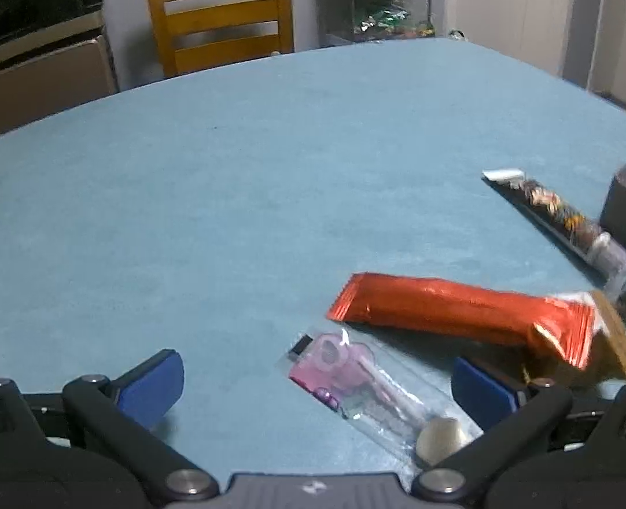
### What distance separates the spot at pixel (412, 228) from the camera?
25.7 cm.

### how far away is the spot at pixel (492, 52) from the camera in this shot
58.7 cm.

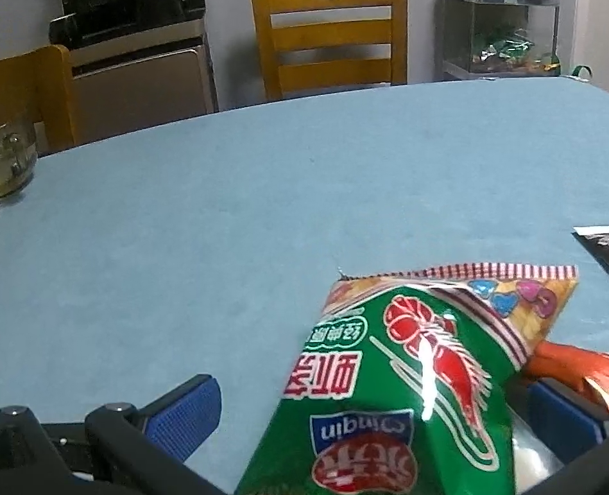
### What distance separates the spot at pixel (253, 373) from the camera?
23.4 cm.

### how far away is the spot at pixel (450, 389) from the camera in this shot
13.9 cm.

